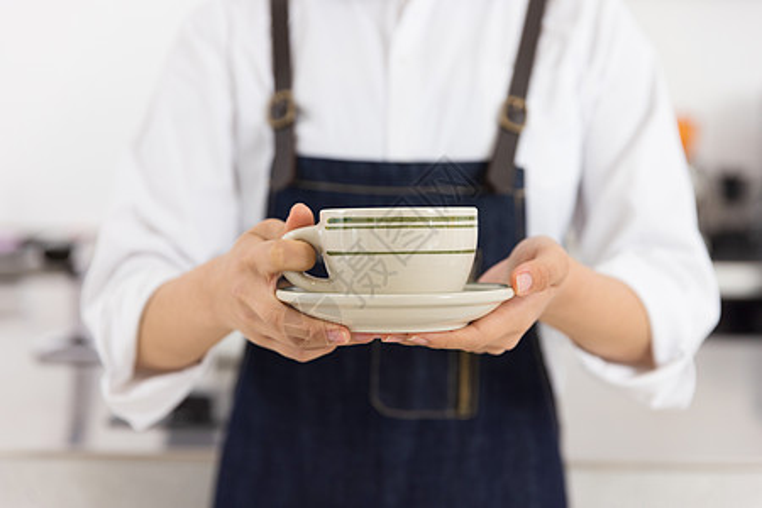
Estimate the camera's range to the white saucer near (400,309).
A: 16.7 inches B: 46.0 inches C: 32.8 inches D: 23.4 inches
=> C
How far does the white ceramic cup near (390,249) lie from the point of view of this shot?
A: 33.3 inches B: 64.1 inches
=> A
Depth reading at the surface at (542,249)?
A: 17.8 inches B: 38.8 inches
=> B
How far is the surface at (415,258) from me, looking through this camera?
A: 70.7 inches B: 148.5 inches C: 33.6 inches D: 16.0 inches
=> C
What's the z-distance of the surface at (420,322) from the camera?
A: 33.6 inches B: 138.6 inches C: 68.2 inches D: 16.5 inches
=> A
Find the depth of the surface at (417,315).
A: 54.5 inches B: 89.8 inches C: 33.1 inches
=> C
